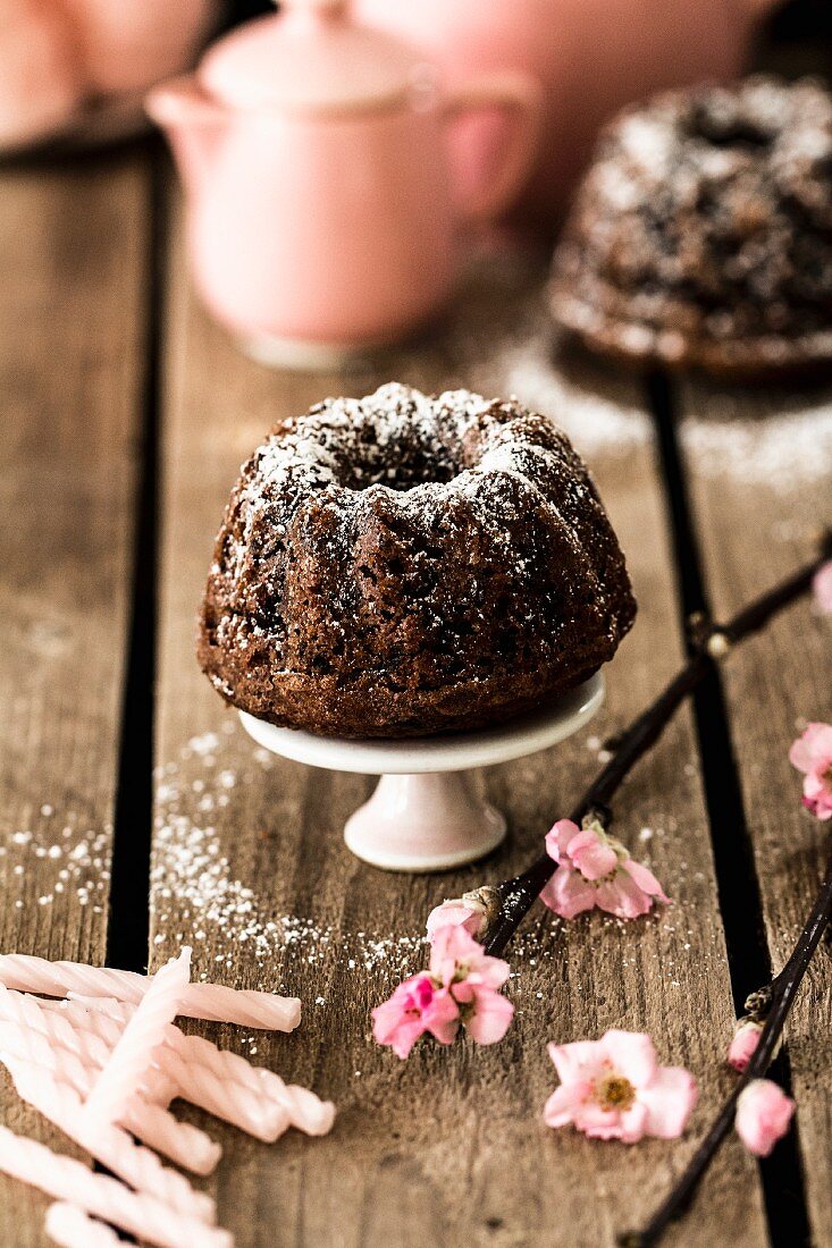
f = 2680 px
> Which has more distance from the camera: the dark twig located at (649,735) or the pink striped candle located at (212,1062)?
dark twig
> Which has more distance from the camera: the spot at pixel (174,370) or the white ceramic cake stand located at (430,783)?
spot at pixel (174,370)
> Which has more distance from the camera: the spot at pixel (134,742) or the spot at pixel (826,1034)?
spot at pixel (134,742)
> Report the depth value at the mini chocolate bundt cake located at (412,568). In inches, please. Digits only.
17.6
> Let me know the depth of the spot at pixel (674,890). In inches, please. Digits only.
18.9
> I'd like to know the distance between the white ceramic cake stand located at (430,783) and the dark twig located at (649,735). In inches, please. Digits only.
1.8
